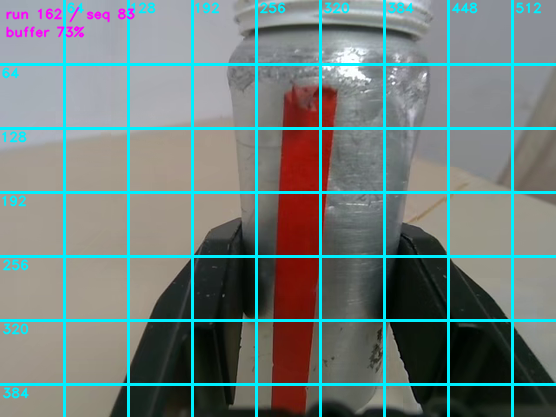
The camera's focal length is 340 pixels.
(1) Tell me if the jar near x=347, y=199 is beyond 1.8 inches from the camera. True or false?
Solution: true
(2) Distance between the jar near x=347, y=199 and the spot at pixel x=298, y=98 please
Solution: about 0.8 inches
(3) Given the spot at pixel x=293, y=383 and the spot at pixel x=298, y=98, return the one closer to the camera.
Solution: the spot at pixel x=298, y=98
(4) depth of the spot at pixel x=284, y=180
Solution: about 2.6 inches
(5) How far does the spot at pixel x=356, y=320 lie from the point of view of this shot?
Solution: about 3.1 inches
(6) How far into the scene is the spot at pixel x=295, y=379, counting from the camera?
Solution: about 3.2 inches
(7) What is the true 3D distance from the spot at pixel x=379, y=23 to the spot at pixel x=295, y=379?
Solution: about 3.1 inches
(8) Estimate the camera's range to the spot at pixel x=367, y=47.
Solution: about 2.4 inches
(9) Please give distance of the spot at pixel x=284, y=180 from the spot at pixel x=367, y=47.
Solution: about 1.1 inches
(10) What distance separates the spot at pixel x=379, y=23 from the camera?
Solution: about 2.4 inches
